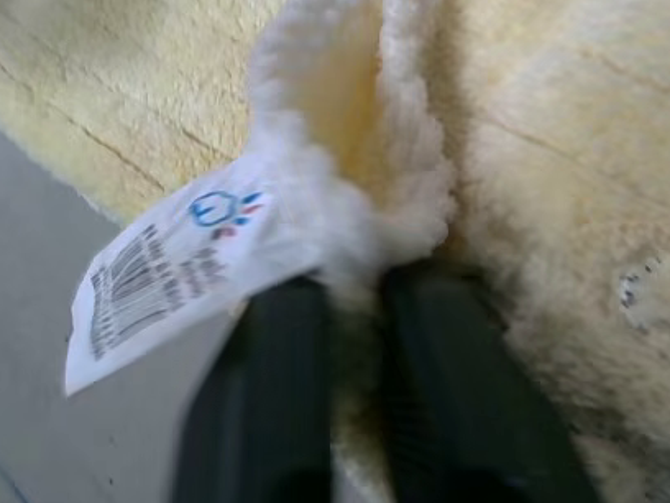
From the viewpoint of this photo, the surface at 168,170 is 12.5 cm away.
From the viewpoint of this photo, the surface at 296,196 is 8.1 cm away.
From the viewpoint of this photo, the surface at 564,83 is 8.7 cm away.
